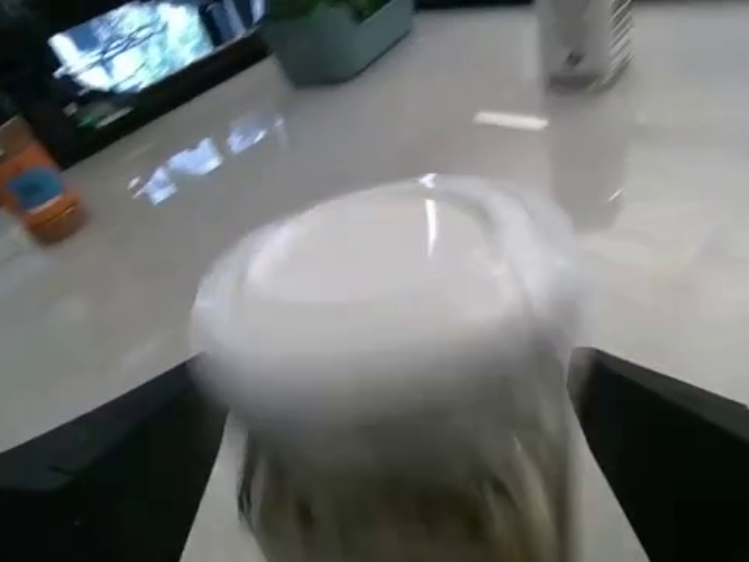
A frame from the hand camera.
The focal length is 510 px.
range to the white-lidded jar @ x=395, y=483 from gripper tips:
0.02 meters
